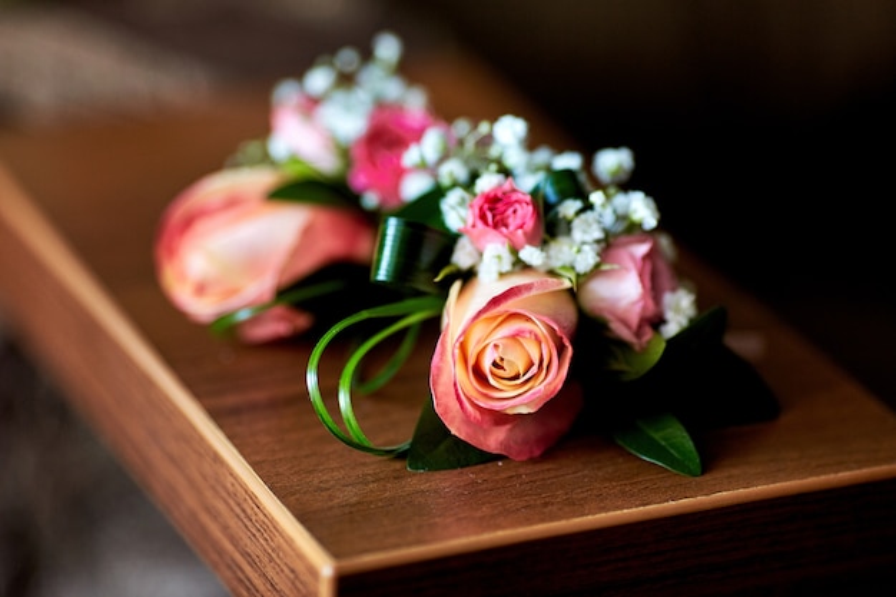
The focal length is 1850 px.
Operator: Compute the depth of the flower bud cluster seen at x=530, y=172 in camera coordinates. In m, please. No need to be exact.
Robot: approximately 0.52 meters
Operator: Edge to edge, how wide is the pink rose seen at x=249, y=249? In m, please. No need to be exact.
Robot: approximately 0.05 meters
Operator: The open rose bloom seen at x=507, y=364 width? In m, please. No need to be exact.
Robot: approximately 0.05 meters
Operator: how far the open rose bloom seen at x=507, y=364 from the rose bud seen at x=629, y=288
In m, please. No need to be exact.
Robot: approximately 0.04 meters
